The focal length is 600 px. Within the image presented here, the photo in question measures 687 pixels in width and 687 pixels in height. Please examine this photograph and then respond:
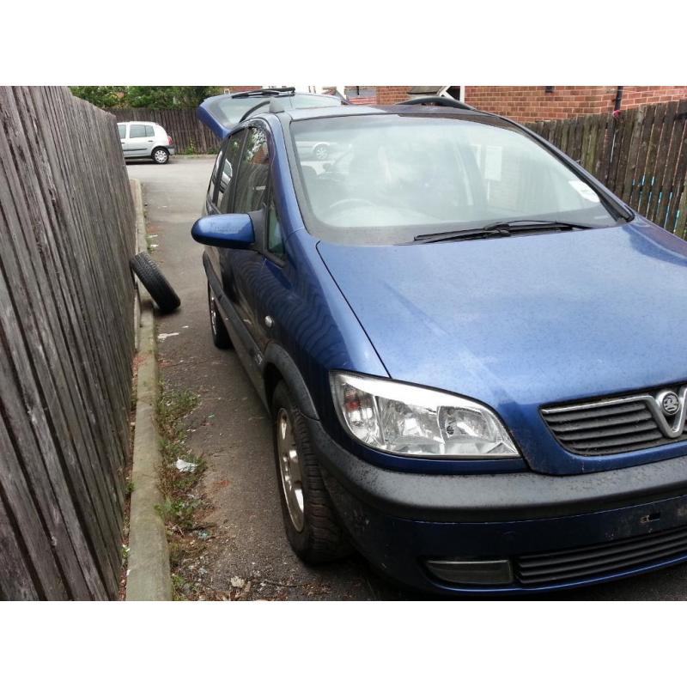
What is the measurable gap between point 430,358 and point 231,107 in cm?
832

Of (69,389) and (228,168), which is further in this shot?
(228,168)

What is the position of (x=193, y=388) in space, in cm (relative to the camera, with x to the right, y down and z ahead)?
(-118, 35, 473)

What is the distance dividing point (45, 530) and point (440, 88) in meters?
9.81

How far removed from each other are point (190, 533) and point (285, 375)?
1132 millimetres

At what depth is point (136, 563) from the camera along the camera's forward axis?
8.71ft

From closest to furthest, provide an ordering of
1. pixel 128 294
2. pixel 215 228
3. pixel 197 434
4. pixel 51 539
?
pixel 51 539, pixel 215 228, pixel 197 434, pixel 128 294

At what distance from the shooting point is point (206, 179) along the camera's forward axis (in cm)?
1789

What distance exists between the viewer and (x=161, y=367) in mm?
5215

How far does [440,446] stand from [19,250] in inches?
63.6

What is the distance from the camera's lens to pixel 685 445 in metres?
1.98

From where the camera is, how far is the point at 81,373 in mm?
2672

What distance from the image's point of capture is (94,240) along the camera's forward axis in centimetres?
397

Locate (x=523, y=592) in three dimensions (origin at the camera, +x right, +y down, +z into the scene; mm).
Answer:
(602, 832, 2012)

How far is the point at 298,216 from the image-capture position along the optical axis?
285 cm

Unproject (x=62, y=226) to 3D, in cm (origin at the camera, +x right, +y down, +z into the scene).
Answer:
(-138, -58, 295)

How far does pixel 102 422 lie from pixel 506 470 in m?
1.96

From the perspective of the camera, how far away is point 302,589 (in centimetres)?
260

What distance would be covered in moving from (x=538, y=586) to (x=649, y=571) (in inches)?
17.1

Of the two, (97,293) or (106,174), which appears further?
(106,174)

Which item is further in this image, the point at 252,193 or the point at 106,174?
the point at 106,174

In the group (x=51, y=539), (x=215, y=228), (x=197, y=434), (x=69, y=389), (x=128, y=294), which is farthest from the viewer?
(x=128, y=294)

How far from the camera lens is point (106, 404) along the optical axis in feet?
10.3
